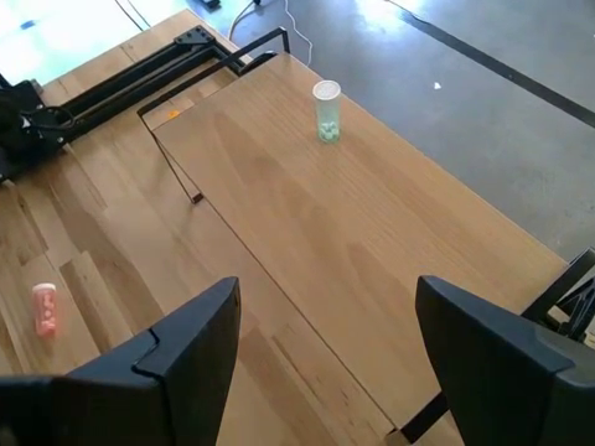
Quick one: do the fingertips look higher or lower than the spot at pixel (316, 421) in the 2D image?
higher
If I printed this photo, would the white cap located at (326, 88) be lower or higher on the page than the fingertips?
higher
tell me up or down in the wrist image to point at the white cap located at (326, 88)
up
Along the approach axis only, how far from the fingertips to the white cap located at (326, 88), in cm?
31.0
